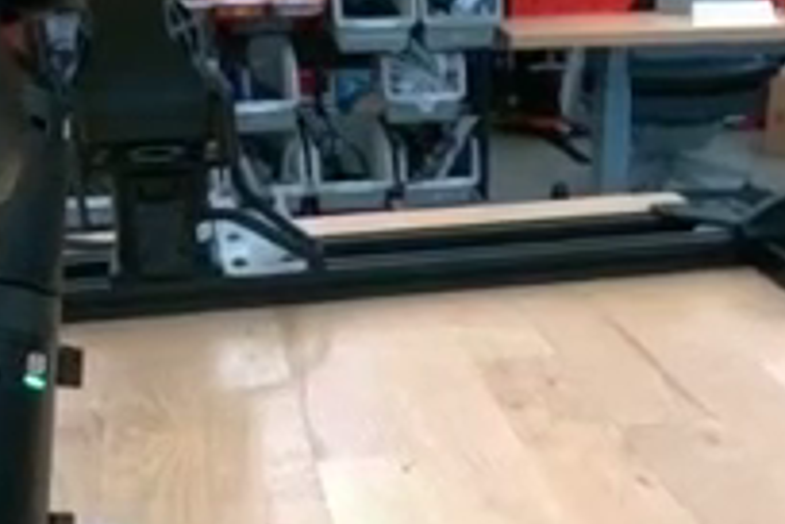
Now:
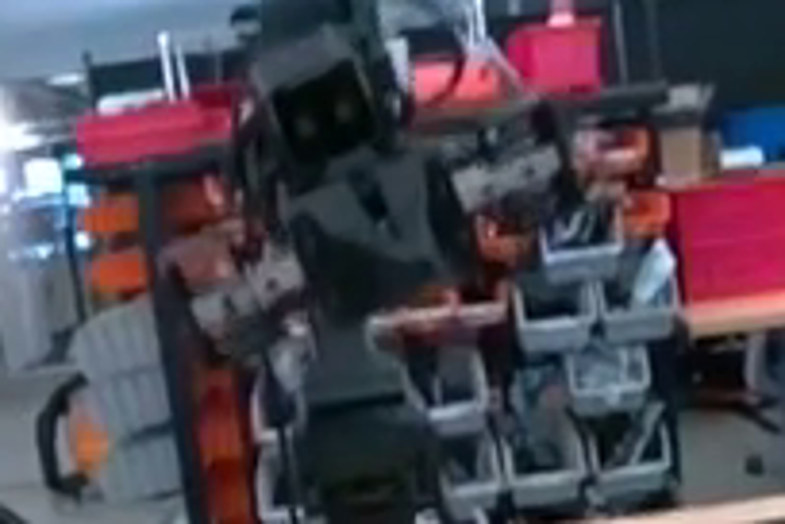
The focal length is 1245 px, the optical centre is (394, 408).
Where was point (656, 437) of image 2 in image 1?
[466, 151]
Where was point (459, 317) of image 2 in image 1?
[274, 6]
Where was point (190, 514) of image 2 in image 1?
out of view
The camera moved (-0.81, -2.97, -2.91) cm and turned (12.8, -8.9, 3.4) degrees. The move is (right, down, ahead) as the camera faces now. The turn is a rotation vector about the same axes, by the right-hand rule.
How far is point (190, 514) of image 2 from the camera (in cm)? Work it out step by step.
Same point in image 1: out of view, so can't triangulate
Depth ~ 297.6 cm
